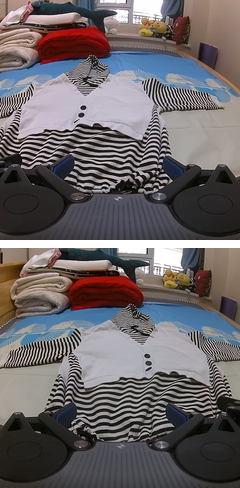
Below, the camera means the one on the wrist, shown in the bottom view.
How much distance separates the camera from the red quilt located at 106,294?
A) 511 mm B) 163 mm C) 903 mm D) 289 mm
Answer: C
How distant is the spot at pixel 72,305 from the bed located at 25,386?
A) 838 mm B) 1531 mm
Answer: A
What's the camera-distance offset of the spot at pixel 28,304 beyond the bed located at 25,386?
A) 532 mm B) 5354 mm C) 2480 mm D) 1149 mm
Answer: A
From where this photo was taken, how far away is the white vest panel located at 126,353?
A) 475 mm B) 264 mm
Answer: A
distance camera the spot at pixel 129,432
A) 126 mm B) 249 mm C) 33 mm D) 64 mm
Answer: B
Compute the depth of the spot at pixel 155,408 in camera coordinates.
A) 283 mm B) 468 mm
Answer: A
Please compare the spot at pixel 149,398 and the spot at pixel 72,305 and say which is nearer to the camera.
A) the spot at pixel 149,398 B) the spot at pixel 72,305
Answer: A
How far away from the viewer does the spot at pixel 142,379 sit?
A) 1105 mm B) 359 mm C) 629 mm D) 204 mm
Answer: B
